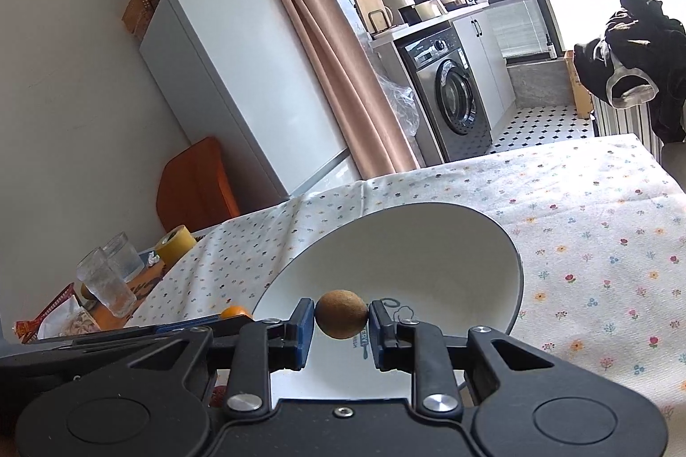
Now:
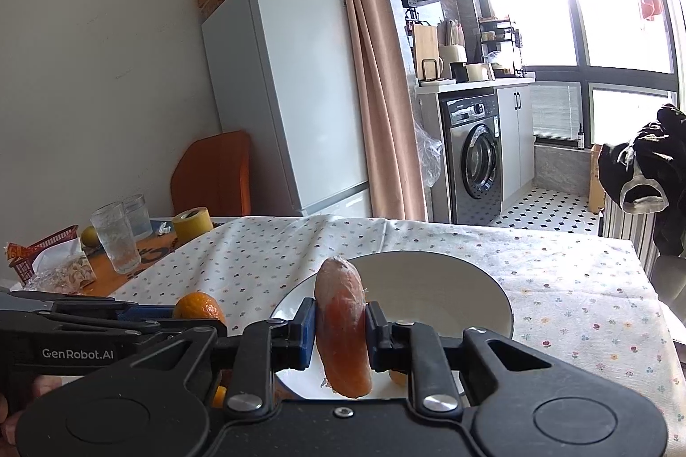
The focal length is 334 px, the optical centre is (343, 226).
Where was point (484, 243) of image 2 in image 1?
[472, 176]
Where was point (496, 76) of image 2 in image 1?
[449, 9]
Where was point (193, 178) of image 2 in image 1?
[176, 198]
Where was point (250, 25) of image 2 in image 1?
[182, 32]
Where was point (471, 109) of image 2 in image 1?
[432, 48]
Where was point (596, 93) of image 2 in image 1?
[553, 1]
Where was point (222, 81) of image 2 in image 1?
[175, 96]
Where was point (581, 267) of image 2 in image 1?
[587, 176]
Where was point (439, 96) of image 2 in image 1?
[396, 43]
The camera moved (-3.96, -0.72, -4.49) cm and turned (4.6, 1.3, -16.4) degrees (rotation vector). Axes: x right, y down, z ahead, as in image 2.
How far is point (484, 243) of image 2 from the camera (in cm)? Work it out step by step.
Same point in image 1: (472, 176)
Lens distortion: too large to triangulate
Estimated depth ≈ 41.2 cm
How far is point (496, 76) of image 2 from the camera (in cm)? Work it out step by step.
Same point in image 1: (449, 9)
Lens distortion: too large to triangulate
Estimated depth ≈ 203.1 cm
